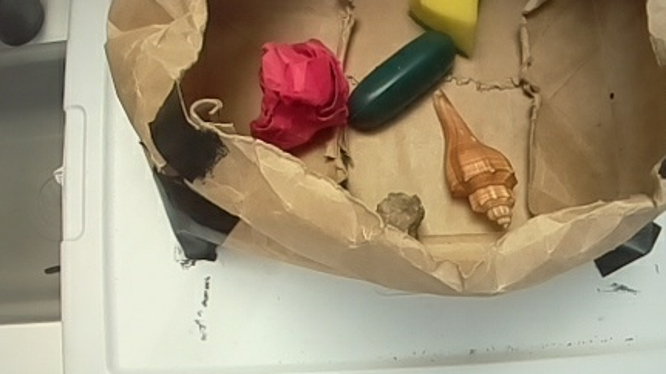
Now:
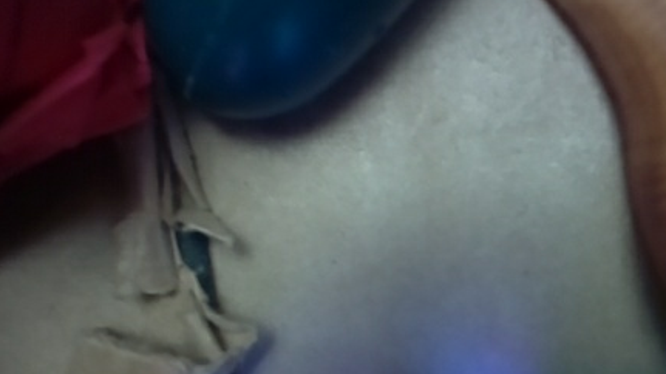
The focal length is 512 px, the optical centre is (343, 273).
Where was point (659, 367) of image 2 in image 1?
[450, 196]
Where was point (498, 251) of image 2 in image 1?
[417, 167]
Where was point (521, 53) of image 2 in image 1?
[426, 128]
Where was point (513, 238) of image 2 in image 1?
[420, 165]
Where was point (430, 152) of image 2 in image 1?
[405, 145]
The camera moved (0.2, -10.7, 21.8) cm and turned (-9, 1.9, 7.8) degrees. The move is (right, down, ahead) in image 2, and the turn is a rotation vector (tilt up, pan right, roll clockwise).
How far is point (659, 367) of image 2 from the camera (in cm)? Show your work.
Match in image 1: (450, 196)
Lens distortion: too large to triangulate
Depth by eye ≈ 6.2 cm
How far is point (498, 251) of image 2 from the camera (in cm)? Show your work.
Match in image 1: (417, 167)
Lens distortion: small
With the camera's turn undone = (417, 167) rotated by (9, -1.9, -7.8) degrees = (382, 72)
Shift in y = 72 - 251 = -179 px
Pixels from centre = 72 - 273 = -201 px
Depth = (focal length × move down - pixels from centre × move ahead) / shift = (512 × (-10.7) - (-201) × 21.8) / (-179) = (-5478.4 - (-4381.8)) / (-179) = -1096.6 / (-179) = 6.1 cm
